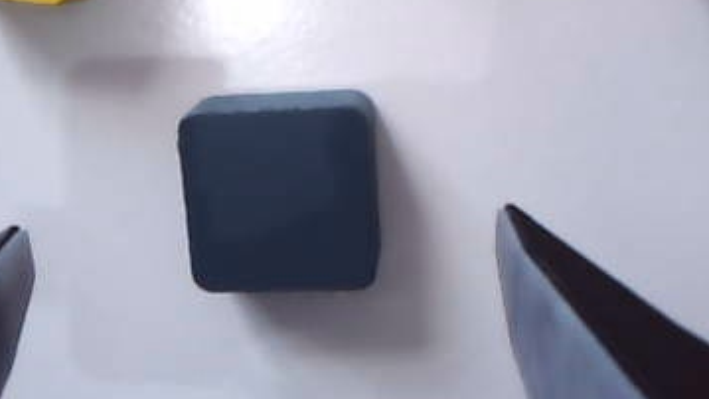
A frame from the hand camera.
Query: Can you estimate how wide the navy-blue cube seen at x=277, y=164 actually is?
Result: roughly 3.7 centimetres
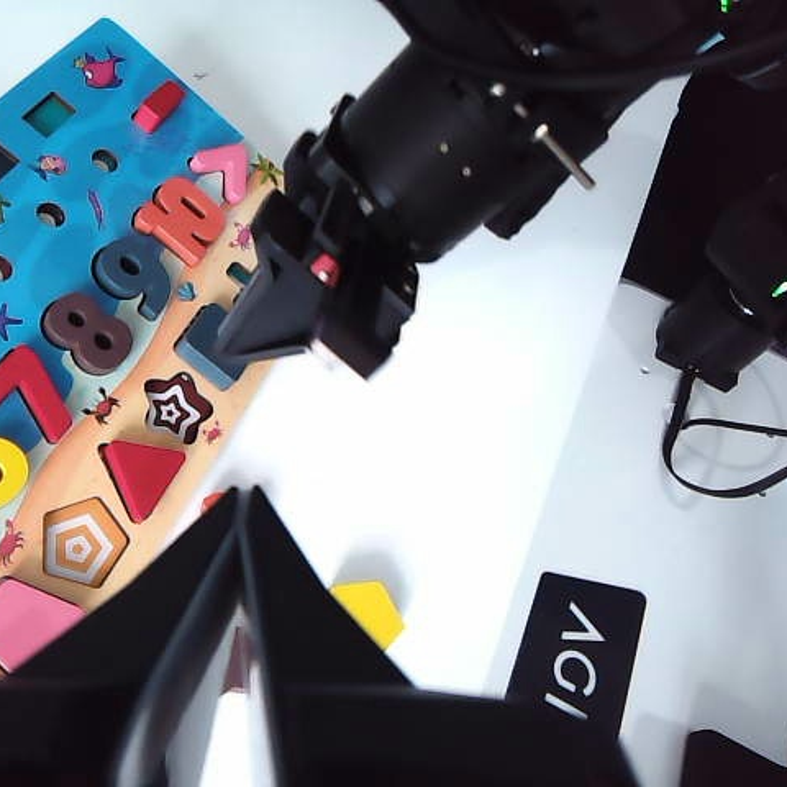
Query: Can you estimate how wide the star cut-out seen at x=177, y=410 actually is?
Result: roughly 3.3 centimetres
